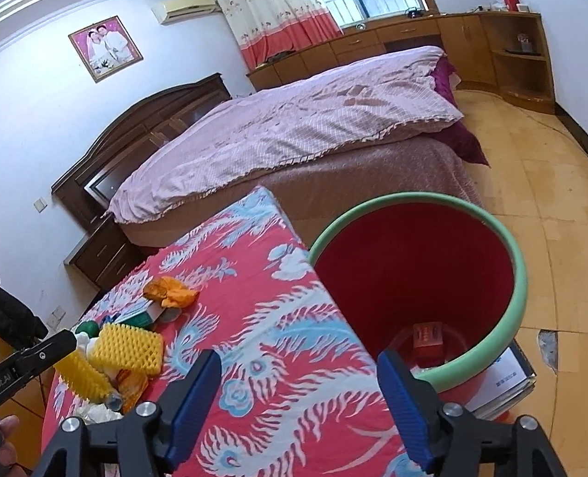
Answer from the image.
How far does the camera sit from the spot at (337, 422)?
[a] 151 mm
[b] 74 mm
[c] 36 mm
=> a
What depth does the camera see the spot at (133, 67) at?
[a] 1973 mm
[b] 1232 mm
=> a
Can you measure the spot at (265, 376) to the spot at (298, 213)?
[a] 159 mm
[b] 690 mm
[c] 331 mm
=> b
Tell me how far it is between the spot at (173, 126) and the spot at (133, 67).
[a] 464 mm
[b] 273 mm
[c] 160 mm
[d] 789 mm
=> d
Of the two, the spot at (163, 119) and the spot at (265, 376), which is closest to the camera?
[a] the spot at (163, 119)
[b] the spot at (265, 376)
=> b
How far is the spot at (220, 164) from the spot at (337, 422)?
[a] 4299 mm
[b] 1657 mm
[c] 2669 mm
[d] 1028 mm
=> d
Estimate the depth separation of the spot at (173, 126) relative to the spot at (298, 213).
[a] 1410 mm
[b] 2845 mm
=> a
